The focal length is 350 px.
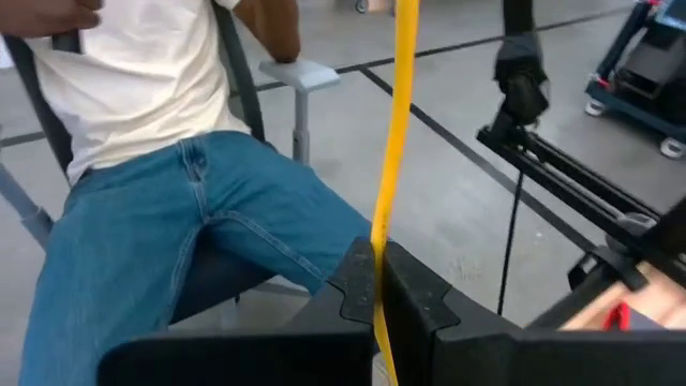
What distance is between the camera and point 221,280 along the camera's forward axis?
665mm

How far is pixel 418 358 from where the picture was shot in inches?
2.66

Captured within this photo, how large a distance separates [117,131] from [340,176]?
3.507 feet

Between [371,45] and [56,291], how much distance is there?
268.3cm

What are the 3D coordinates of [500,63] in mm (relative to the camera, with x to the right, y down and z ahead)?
(223, -188, 494)

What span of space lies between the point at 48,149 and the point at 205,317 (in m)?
1.286

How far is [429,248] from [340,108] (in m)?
1.052

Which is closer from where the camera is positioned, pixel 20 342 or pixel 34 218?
pixel 34 218

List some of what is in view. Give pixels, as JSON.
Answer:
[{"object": "cord", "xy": [382, 252]}]

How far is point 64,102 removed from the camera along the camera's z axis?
25.87 inches

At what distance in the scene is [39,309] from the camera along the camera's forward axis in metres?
0.431

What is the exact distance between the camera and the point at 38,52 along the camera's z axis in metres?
0.646

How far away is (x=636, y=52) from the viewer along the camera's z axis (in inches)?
74.10

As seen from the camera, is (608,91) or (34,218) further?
(608,91)

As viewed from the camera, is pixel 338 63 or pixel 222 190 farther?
pixel 338 63

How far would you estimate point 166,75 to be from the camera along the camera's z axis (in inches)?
26.27

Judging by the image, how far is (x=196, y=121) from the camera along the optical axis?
700mm

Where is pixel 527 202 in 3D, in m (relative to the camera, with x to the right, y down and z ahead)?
(0.825, 0.031, 1.557)
